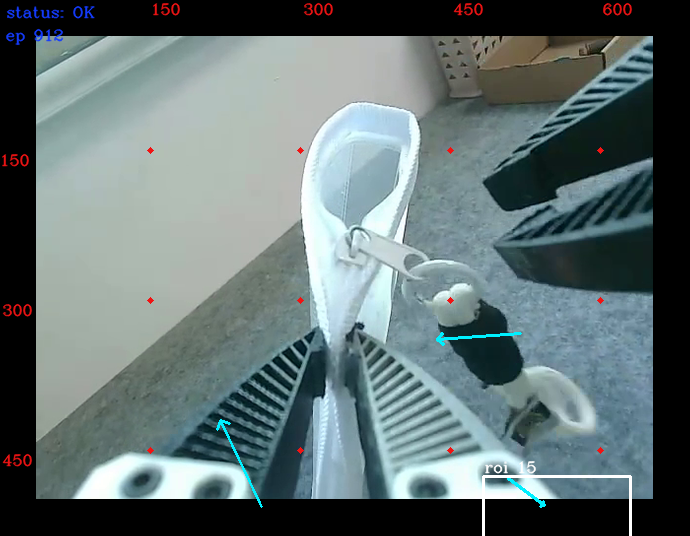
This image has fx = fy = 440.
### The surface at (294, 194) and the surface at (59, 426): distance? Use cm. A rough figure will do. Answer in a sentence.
From the surface at (294, 194) to the surface at (59, 426) it is 37 centimetres.

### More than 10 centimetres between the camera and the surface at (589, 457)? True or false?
True.

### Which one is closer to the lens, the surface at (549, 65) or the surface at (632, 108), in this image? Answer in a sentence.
Checking the surface at (549, 65) against the surface at (632, 108), the one with less depth is the surface at (632, 108).

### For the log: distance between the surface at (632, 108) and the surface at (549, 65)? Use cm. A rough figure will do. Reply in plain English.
Straight-line distance, the surface at (632, 108) to the surface at (549, 65): 50 centimetres.

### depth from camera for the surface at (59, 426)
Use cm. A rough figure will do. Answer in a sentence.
Relative to the camera, the surface at (59, 426) sits at a depth of 46 centimetres.

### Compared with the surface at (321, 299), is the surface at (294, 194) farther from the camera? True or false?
True.

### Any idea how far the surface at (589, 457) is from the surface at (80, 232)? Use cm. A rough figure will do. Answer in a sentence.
A string stretched from the surface at (589, 457) to the surface at (80, 232) would measure 47 centimetres.

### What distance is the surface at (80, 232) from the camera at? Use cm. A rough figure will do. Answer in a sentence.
The surface at (80, 232) sits 45 centimetres from the camera.

